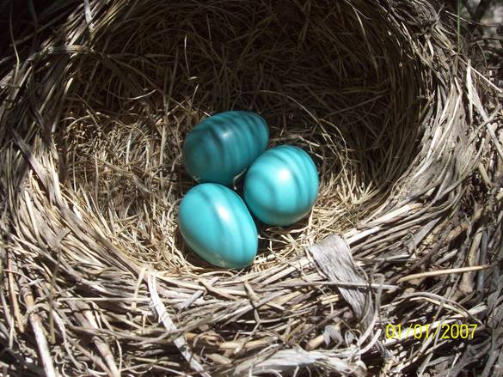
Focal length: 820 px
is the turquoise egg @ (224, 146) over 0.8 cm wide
yes
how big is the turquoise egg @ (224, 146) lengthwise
2.8 cm
